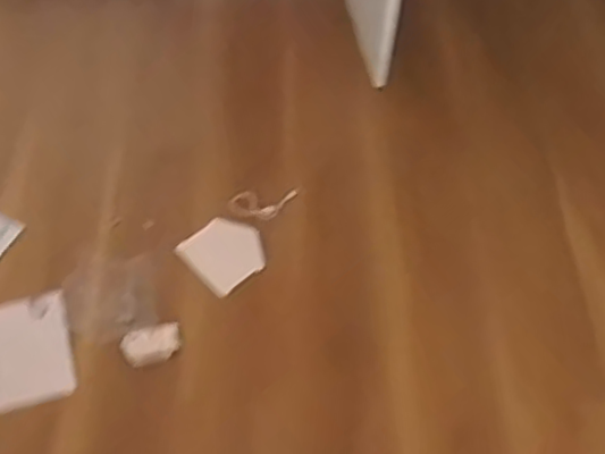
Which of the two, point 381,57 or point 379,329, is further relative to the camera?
point 381,57

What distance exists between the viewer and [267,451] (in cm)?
138.8

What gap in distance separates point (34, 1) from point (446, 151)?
1199 millimetres

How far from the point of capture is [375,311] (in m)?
1.533

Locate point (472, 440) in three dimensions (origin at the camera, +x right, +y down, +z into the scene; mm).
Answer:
(306, 386, 1385)

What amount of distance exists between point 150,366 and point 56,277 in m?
0.282

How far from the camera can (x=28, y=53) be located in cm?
198.0

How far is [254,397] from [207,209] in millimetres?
430

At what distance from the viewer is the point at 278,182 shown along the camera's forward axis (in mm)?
1670

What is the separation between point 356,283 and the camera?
5.150 feet

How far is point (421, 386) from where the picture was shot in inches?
56.59

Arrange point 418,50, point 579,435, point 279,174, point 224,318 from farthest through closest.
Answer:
point 418,50 → point 279,174 → point 224,318 → point 579,435

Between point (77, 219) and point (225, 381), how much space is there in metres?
0.468

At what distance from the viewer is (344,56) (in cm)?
200.2

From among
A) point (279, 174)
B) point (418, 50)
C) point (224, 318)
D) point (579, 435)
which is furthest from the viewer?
point (418, 50)

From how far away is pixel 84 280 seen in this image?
59.05 inches

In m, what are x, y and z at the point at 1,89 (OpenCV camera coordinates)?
(-0.800, -0.367, 1.946)

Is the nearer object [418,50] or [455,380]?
[455,380]

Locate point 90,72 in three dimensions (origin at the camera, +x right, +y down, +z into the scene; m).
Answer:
(-0.569, -0.415, 1.970)

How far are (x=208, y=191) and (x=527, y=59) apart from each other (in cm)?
102.2

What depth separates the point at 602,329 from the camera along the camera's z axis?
1499mm

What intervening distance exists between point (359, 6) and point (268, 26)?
1.317 feet

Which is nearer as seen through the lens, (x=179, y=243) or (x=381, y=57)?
(x=179, y=243)
